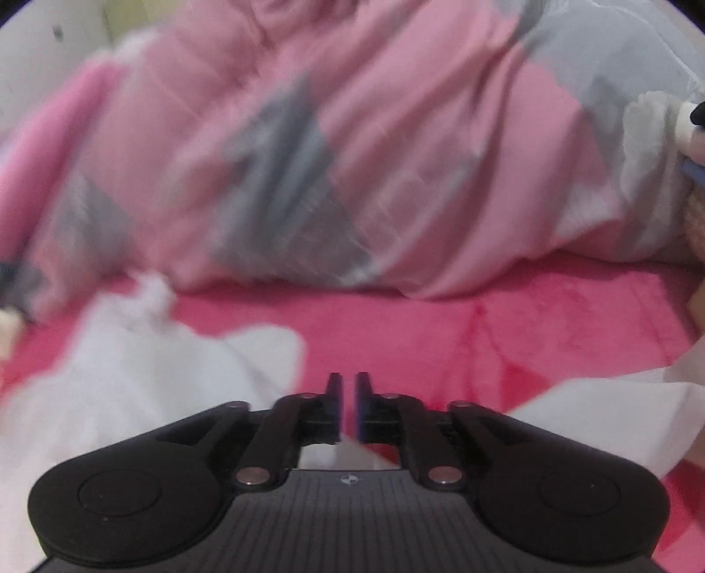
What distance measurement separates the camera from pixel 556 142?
13.8cm

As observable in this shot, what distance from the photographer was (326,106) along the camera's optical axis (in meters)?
0.158

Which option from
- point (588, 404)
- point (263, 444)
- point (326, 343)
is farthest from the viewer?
point (326, 343)

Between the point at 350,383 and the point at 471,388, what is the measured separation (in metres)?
0.055

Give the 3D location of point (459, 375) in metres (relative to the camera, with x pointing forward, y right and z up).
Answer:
(0.141, 0.050, -0.032)

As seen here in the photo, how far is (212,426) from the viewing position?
0.247 feet

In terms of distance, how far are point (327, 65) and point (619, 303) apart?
21.2 cm

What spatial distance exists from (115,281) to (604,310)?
413 mm

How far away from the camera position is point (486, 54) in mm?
136

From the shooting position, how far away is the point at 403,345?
16.0cm

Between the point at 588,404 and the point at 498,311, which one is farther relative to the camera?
the point at 498,311

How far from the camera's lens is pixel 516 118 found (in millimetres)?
144

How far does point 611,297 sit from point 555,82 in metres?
0.127

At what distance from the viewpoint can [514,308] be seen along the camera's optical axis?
15.9 centimetres

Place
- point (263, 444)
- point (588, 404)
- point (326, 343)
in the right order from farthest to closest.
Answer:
point (326, 343) > point (588, 404) > point (263, 444)

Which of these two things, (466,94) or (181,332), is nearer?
(466,94)

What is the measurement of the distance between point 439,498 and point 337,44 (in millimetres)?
205

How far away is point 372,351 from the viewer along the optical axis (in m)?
0.162

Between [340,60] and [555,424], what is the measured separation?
20.8 cm

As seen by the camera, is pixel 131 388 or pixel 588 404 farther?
pixel 131 388

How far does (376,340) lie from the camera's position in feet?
0.546

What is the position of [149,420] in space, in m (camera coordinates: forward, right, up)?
(0.142, -0.104, -0.061)

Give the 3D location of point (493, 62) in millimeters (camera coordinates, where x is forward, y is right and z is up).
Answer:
(138, 82, 137)
